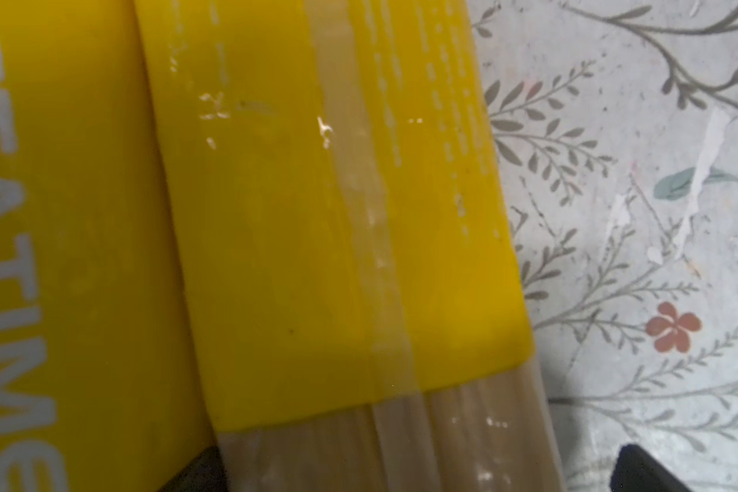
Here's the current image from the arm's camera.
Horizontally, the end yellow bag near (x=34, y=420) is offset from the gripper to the left.
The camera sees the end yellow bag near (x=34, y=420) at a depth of 0.083 m.
